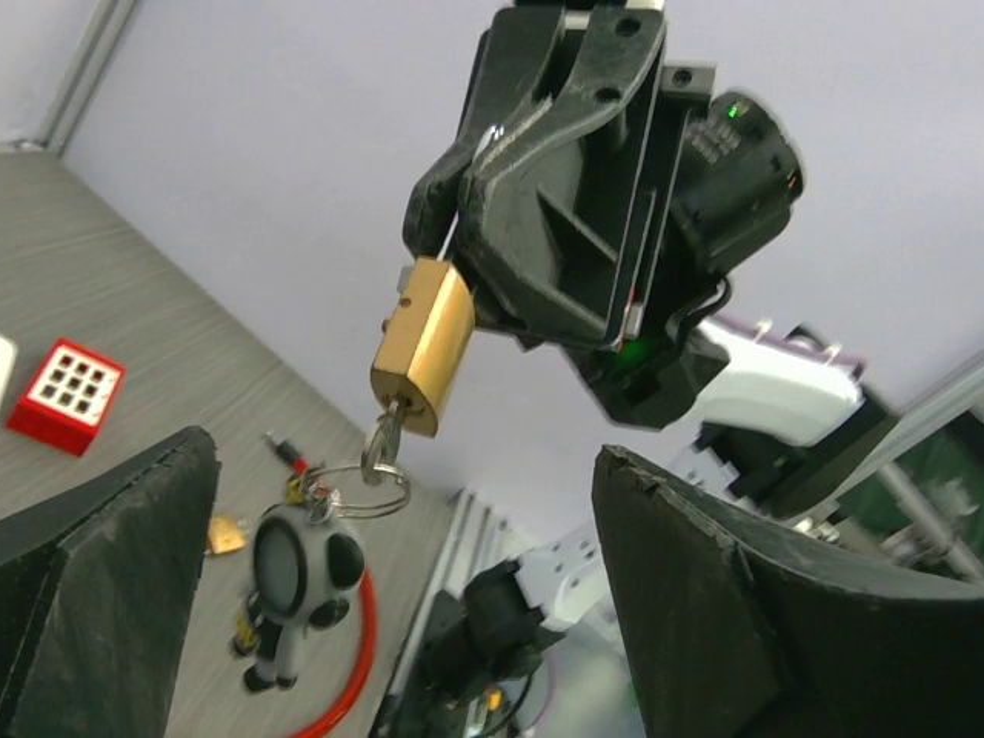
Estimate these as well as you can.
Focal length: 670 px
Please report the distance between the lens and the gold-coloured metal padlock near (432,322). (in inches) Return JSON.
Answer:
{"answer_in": 5}
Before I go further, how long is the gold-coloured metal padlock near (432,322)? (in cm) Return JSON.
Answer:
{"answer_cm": 3}
